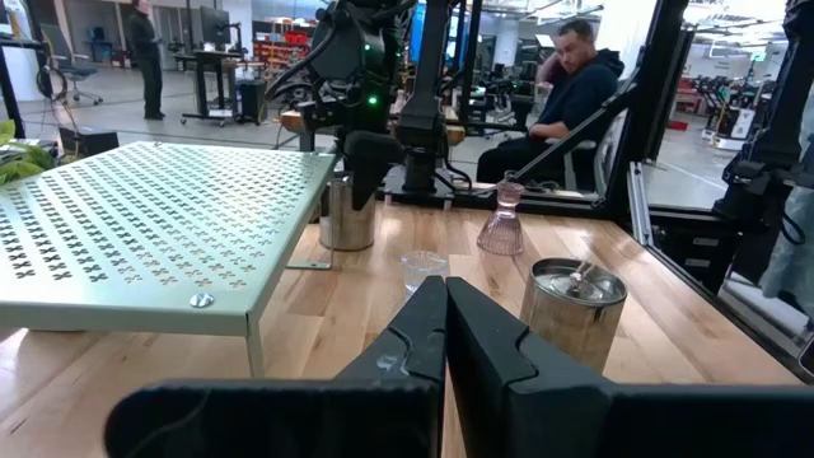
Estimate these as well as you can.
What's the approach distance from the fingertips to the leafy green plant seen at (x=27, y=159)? 24 cm.
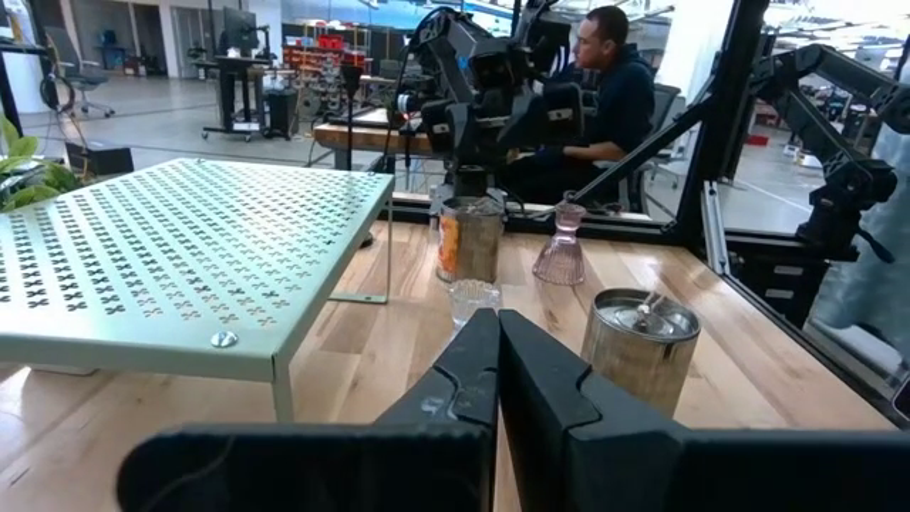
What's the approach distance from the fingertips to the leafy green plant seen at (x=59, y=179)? 26 cm.
